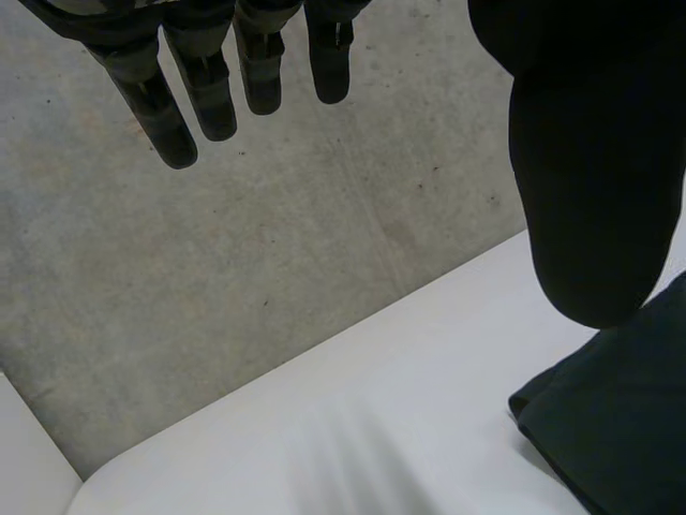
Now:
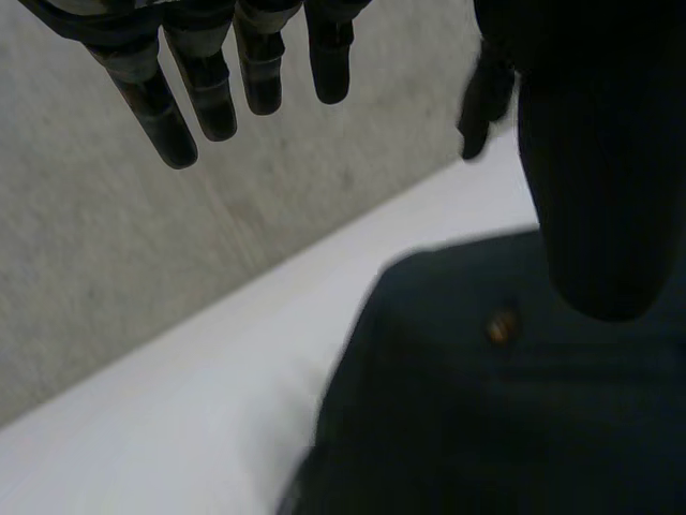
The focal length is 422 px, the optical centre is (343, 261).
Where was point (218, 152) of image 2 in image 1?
[377, 178]
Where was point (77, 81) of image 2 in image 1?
[268, 119]
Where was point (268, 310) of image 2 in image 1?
[432, 328]
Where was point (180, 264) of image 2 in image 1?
[340, 280]
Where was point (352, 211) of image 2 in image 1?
[497, 234]
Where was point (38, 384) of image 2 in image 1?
[220, 379]
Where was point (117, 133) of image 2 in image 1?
[295, 162]
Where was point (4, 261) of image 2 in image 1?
[204, 271]
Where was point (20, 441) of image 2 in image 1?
[216, 426]
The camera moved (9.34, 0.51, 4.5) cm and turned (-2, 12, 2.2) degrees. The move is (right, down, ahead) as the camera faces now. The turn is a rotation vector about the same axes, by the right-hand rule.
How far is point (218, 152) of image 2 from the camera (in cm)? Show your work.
In image 1: (377, 178)
Lens distortion: small
Without the rotation = (377, 178) rotated by (2, -12, -2.2) degrees = (285, 162)
Parallax in x = 285 − 218 = 67 px
Pixels from centre = 285 − 343 = -58 px
Depth = (focal length × move right − pixels from centre × move ahead) / parallax = (422 × 9.34 − (-58) × 4.5) / 67 = (3941.48 − (-261)) / 67 = 4202.48 / 67 = 62.7 cm
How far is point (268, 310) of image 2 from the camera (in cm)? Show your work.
In image 1: (432, 328)
Lens distortion: small
Without the rotation = (432, 328) rotated by (2, -12, -2.2) degrees = (344, 310)
Parallax in x = 344 − 268 = 76 px
Pixels from centre = 344 − 343 = 1 px
Depth = (focal length × move right − pixels from centre × move ahead) / parallax = (422 × 9.34 − 1 × 4.5) / 76 = (3941.48 − 4.5) / 76 = 3936.98 / 76 = 51.8 cm
